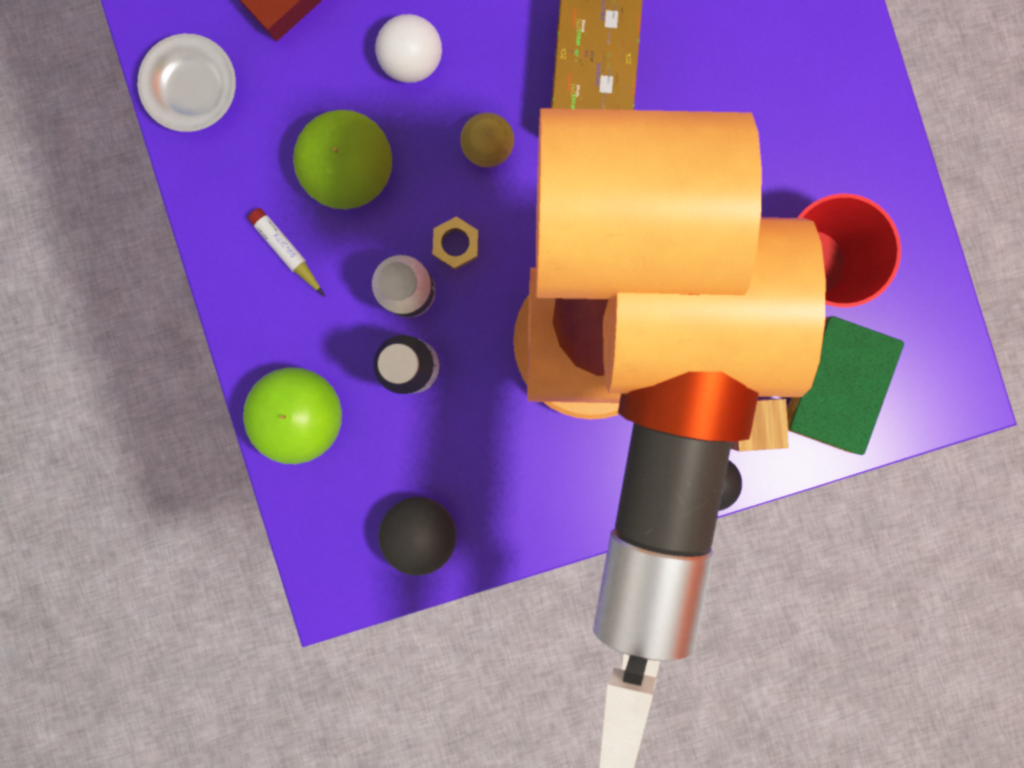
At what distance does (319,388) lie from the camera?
3.357ft

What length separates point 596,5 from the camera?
3.317 feet

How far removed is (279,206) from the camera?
1.082m

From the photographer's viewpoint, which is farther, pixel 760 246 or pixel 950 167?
pixel 950 167

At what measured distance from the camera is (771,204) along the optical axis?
3.552 ft

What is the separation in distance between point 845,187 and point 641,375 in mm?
492

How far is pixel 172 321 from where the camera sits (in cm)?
202.6

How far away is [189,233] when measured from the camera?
1.083m

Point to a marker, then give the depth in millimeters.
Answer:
(283, 247), 1067 millimeters

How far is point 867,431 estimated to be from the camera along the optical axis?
104.5cm

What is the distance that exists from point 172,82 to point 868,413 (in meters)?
0.668

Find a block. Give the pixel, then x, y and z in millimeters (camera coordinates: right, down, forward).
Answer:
(767, 428), at (216, 38, 1041)

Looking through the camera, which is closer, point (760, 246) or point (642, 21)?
point (760, 246)

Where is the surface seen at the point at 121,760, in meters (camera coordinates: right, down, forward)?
(-0.644, 0.621, 2.027)

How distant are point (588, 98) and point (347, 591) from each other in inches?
18.58

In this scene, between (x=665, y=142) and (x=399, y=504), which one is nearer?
(x=665, y=142)

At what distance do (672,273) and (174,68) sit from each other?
622mm

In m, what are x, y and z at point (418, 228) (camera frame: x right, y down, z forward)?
(-0.082, -0.137, 1.083)

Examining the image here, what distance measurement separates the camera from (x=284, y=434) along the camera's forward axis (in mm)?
1009
